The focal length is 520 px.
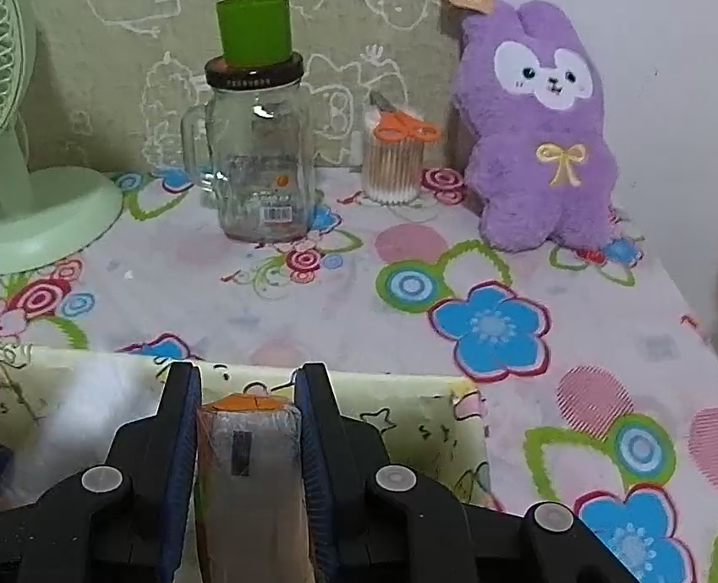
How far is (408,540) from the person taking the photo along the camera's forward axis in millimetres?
70

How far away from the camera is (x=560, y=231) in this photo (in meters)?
0.402

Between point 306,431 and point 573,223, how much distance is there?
13.88 inches

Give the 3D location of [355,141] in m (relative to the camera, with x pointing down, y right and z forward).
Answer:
(-0.150, -0.001, 0.511)

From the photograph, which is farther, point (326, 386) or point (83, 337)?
point (83, 337)

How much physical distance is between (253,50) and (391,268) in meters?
0.185

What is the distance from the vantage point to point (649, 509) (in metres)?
0.232

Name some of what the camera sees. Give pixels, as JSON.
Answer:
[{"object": "clear-wrapped tissue pack", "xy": [249, 505]}]

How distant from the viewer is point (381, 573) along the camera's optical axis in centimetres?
7.1

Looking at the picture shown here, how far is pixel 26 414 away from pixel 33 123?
0.429 metres

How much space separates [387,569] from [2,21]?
1.125 feet

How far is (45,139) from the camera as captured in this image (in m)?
0.485

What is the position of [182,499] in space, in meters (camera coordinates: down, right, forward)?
(0.037, -0.029, 0.081)

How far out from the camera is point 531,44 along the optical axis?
39.0 centimetres

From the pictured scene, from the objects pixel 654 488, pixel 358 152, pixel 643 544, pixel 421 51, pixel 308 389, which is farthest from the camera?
pixel 358 152

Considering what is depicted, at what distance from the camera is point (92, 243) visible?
0.406 m

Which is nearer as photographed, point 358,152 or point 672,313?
point 672,313

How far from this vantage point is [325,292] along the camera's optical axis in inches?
14.36
